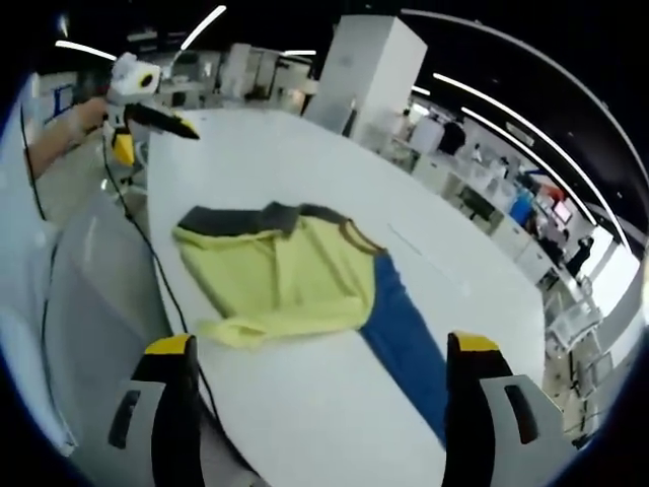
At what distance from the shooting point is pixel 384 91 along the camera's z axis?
2363 millimetres

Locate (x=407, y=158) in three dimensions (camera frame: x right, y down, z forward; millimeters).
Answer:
(1499, -1479, 3351)

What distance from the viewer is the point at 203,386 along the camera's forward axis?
19.5 centimetres

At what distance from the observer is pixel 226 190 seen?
20.22 inches

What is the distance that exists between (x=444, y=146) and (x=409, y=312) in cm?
421.0

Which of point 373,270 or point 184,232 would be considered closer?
point 184,232

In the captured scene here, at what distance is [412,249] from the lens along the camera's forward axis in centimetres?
54.6

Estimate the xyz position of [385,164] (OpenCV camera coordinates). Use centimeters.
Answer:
(35.6, -43.3, 109.7)

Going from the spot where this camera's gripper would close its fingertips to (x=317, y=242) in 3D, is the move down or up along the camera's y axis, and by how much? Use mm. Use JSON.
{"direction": "up", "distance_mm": 56}

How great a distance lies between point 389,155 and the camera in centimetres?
312.7

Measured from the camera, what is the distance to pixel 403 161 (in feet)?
11.147

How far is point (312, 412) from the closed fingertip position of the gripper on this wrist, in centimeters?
18.2

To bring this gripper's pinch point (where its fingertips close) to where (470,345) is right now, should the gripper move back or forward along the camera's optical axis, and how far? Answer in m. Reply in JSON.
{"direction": "back", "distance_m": 0.050}

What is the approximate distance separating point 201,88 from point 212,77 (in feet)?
1.361

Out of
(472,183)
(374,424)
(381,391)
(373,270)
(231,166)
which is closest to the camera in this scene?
(374,424)

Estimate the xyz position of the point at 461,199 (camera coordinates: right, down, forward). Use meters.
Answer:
(2.160, -0.676, 2.753)

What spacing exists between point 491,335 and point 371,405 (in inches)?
15.00

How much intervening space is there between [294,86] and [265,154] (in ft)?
20.200

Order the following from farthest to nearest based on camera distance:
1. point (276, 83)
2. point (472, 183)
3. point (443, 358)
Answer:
point (276, 83), point (472, 183), point (443, 358)

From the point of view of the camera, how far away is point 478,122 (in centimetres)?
452.4

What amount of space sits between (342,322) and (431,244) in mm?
434

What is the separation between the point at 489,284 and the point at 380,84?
2.863 meters

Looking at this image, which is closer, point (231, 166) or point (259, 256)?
point (259, 256)

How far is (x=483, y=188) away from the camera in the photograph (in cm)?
177.2

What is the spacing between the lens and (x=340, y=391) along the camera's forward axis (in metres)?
0.243

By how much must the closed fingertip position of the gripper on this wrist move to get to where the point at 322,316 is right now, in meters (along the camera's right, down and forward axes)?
(-0.009, 0.054, 0.183)

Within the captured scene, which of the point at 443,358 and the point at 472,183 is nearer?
the point at 443,358
